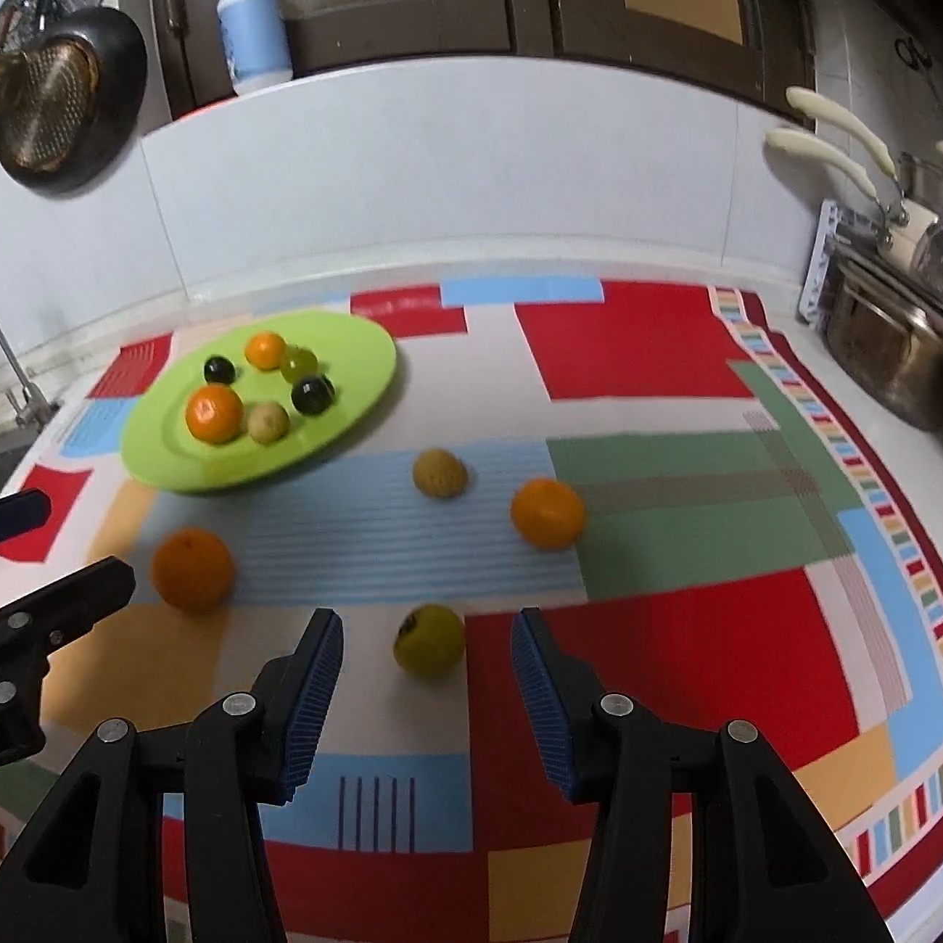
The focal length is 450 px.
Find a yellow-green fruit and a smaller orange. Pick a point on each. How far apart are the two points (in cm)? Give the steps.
Yellow-green fruit: at (429, 640), depth: about 15.6 cm
Smaller orange: at (547, 512), depth: about 19.1 cm
Difference across the image: about 6.8 cm
Depth difference = 19.1 - 15.6 = 3.5 cm
Total distance = sqrt(difference across the image^2 + depth difference^2) = sqrt(6.8^2 + 3.5^2) = 7.6 cm
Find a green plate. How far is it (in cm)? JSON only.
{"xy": [164, 456], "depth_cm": 26.7}
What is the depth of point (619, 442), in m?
0.25
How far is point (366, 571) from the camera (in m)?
0.21
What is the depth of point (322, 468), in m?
0.26
